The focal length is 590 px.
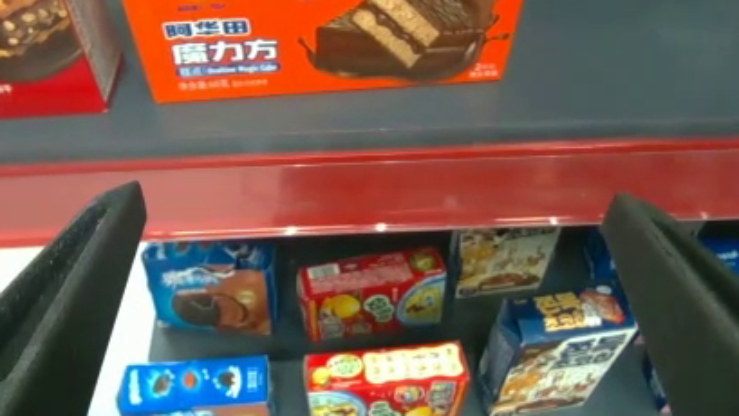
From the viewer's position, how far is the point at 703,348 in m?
0.10

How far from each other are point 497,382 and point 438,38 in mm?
366

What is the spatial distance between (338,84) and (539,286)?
0.46 meters

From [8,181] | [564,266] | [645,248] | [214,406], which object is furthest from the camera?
[564,266]

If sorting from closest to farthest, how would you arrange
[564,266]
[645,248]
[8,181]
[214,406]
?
[645,248] → [8,181] → [214,406] → [564,266]

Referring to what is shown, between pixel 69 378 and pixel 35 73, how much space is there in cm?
21.1

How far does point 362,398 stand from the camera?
0.54 metres

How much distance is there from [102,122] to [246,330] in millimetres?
381

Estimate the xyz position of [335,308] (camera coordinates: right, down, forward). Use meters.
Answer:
(-0.036, 0.099, 0.582)

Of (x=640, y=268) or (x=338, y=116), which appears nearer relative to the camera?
(x=640, y=268)

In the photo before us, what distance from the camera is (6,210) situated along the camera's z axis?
0.26 metres

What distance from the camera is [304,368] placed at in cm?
53.9

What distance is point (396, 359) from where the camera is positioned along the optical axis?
546 mm

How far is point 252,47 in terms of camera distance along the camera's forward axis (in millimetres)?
261

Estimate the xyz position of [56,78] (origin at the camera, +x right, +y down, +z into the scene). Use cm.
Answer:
(-13.8, -5.7, 25.7)

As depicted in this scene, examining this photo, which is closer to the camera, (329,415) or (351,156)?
(351,156)

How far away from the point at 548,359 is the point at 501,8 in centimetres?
34.3

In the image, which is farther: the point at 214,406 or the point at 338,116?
the point at 214,406

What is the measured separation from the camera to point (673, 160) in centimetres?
28.2

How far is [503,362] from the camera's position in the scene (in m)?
0.52

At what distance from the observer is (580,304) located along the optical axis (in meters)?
0.50

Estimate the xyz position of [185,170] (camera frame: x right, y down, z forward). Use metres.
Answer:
(-0.081, -0.016, 0.258)

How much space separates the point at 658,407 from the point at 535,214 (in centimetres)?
42.4
